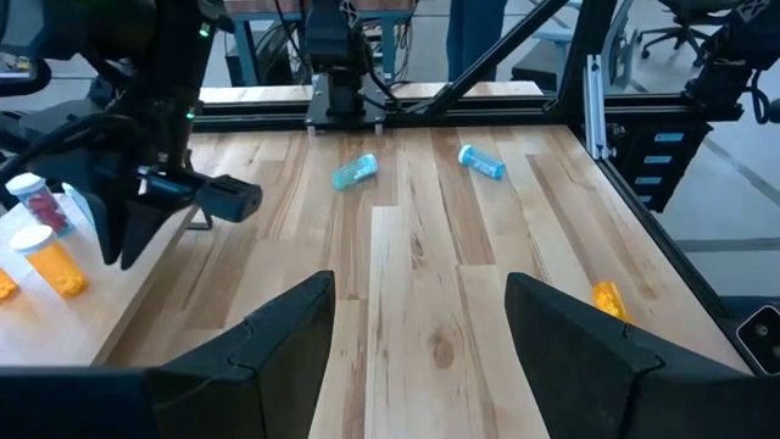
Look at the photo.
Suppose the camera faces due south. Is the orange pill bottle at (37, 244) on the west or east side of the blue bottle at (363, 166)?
east
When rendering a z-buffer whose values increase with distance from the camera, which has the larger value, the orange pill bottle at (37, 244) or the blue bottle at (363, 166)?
the blue bottle
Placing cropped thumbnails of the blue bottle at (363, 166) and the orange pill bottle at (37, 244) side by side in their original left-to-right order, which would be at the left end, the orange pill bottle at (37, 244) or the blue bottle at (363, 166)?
the orange pill bottle
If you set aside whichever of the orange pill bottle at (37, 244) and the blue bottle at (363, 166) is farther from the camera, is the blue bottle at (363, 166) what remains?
no
